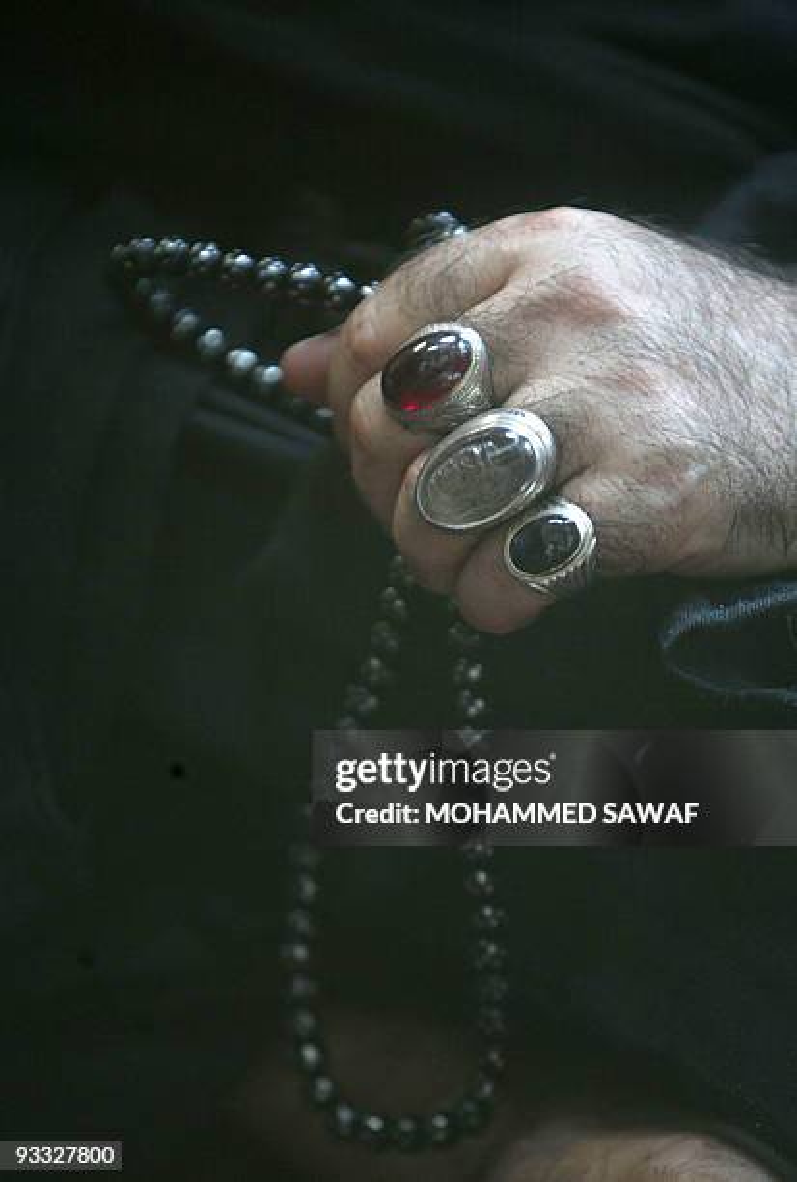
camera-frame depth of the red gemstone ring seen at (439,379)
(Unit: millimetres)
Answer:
417 millimetres.
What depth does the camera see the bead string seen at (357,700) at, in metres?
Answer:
0.480 metres.
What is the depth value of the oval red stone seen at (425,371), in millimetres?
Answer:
416 millimetres.
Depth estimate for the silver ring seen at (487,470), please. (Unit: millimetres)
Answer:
410 millimetres.
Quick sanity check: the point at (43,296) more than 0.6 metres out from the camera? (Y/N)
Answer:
N.
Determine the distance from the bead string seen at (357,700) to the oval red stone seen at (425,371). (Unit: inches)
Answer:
3.7 inches.
